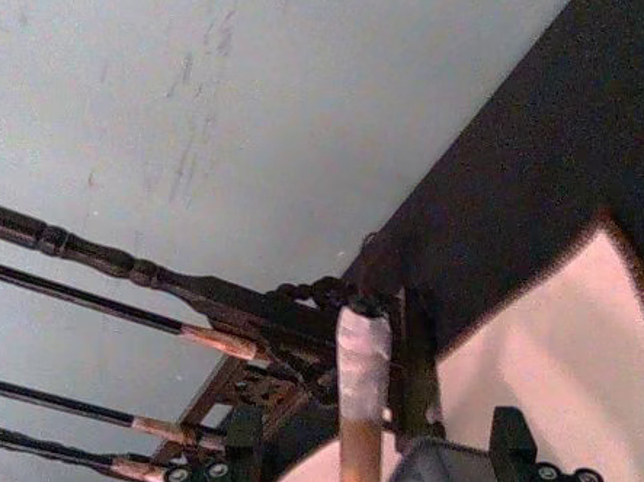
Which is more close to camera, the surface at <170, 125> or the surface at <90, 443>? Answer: The surface at <170, 125>.
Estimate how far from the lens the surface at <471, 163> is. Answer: ~35.6cm.
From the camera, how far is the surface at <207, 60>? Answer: ~36.4cm.
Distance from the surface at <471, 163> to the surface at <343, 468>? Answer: ~23.4cm.
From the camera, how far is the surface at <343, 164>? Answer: ~42.0cm.
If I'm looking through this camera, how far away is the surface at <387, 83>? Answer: ~36.9cm.
